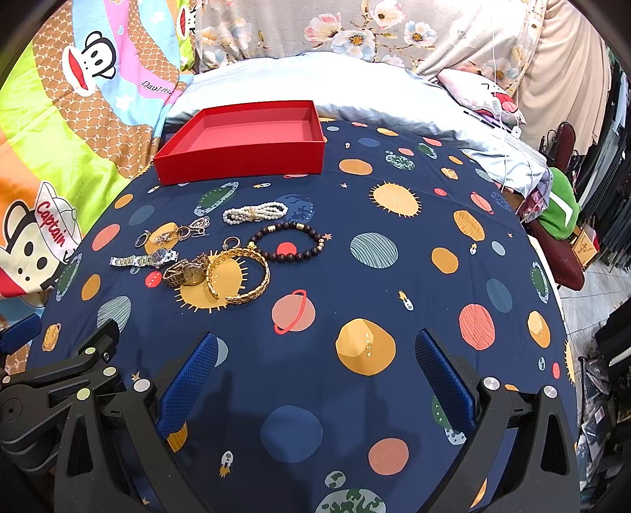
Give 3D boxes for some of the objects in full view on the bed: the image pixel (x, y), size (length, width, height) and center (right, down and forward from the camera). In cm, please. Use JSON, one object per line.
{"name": "gold wristwatch", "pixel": [185, 272], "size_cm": [4.7, 2.7, 1.6], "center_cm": [-11.8, 1.2, 20.1]}

